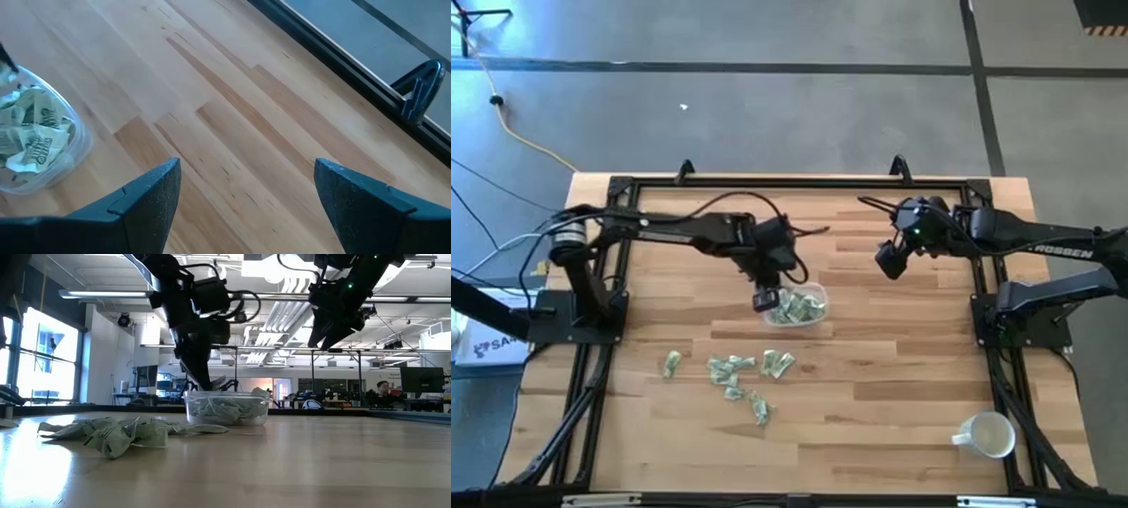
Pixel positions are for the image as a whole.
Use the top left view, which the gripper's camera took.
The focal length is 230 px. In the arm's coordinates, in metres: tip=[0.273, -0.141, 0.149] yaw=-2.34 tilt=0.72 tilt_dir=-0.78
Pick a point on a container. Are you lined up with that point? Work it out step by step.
Container: pixel (85, 143)
Spot straight below the gripper: (238, 194)
Offset right in the image ~ -0.181 m
Offset up in the image ~ 0.056 m
Image right, in the arm's axes = (cos(yaw), sin(yaw)) = (cos(-2.34), sin(-2.34)) = (-0.696, -0.718)
Image up, in the arm's axes = (-sin(yaw), cos(yaw)) = (0.718, -0.696)
Move = offset right * image right + offset up * image up = -0.181 * (-0.696, -0.718) + 0.056 * (0.718, -0.696) = (0.166, 0.091) m
Target = tip + move = (0.273, -0.141) + (0.166, 0.091) = (0.439, -0.050) m
Length of the move = sqrt(0.166**2 + 0.091**2) = 0.189 m
Lined up (within 0.02 m)? 0.189 >= 0.02, so no
